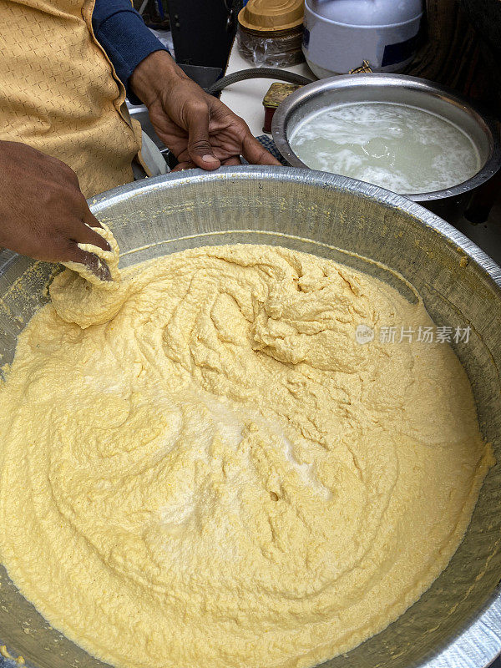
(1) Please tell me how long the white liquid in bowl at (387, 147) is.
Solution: 28.0 centimetres
